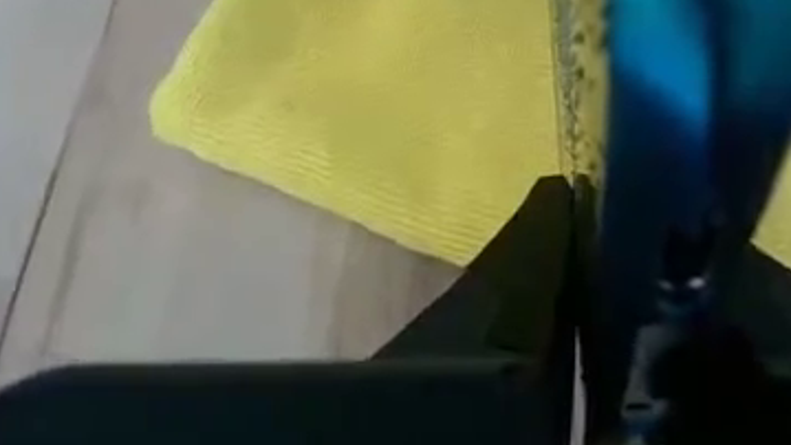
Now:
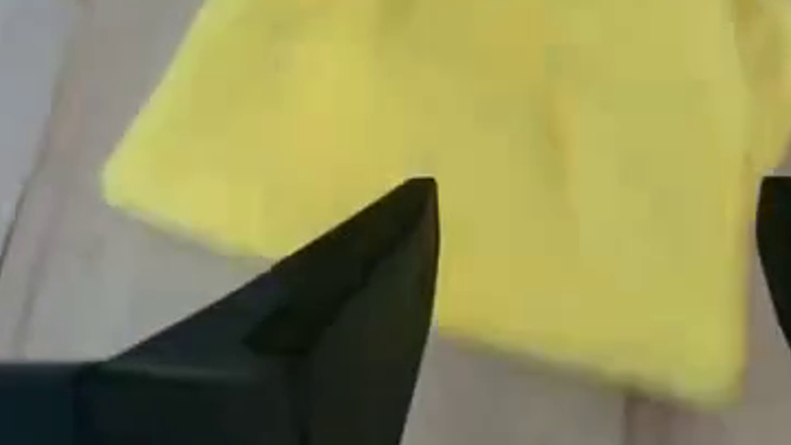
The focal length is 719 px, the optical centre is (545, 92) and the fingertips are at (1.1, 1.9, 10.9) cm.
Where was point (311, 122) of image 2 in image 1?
[379, 47]
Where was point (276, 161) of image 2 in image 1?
[340, 90]
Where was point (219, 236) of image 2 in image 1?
[276, 171]
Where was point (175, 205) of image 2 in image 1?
[227, 137]
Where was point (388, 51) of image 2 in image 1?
out of view
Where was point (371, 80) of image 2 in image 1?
[446, 1]
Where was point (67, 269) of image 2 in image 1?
[111, 214]
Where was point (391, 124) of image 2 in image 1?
[469, 55]
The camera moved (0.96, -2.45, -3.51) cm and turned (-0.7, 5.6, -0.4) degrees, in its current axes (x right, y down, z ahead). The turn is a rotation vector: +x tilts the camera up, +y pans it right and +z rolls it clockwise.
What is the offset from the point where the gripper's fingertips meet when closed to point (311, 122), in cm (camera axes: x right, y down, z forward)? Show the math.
Same point in image 1: (379, 47)
Lens distortion: small
With the camera's turn undone = (379, 47) rotated by (0.7, -5.6, 0.4) degrees = (303, 35)
Disparity in y = 35 − 122 = -87 px
Pixels from centre = 35 − 92 = -57 px
Depth = (focal length × move down − pixels from centre × move ahead) / disparity = (719 × (-2.45) − (-57) × (-3.51)) / (-87) = (-1761.55 − 200.07) / (-87) = -1961.62 / (-87) = 22.5 cm
Right of the camera = (x − centre x) × depth / focal length = (311 − 545) × 22.5 / 719 = -7.3 cm
Down from the camera = (y − centre y) × depth / focal length = (122 − 92) × 22.5 / 719 = 0.9 cm
From the fingertips = (right, down, depth) − fingertips = (-7.3, 0.9, 22.5) − (1.1, 1.9, 10.9) = (-8.4, -1.0, 11.6) cm
Is that point where the fingertips would close? no
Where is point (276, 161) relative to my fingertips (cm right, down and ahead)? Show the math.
Same point in image 1: (340, 90)
Lens distortion: small
With the camera's turn undone = (340, 90) rotated by (0.7, -5.6, 0.4) degrees = (262, 79)
Disparity in y = 79 − 161 = -82 px
Pixels from centre = 79 − 92 = -13 px
Depth = (focal length × move down − pixels from centre × move ahead) / disparity = (719 × (-2.45) − (-13) × (-3.51)) / (-82) = (-1761.55 − 45.63) / (-82) = -1807.18 / (-82) = 22.0 cm
Right of the camera = (x − centre x) × depth / focal length = (276 − 545) × 22.0 / 719 = -8.2 cm
Down from the camera = (y − centre y) × depth / focal length = (161 − 92) × 22.0 / 719 = 2.1 cm
From the fingertips = (right, down, depth) − fingertips = (-8.2, 2.1, 22.0) − (1.1, 1.9, 10.9) = (-9.3, 0.2, 11.1) cm
Is that point where the fingertips would close? no
